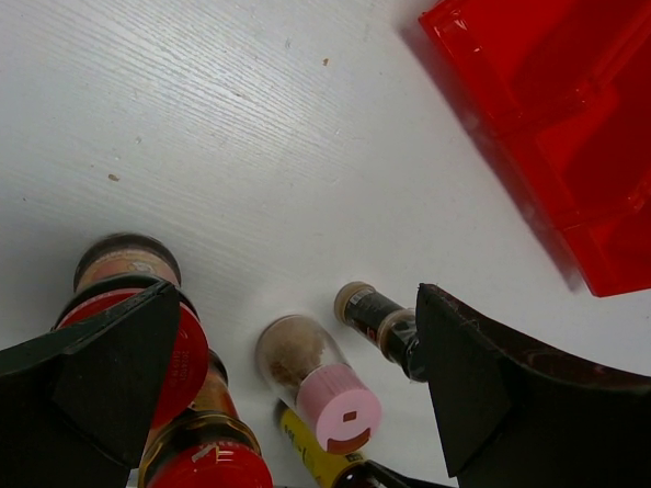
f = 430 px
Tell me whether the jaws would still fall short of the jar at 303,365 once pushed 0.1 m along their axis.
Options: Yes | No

No

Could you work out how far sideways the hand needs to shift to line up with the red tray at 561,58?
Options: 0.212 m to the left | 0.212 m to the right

0.212 m to the right

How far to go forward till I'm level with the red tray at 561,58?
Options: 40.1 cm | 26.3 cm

26.3 cm

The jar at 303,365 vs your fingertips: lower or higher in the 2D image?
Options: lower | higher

lower

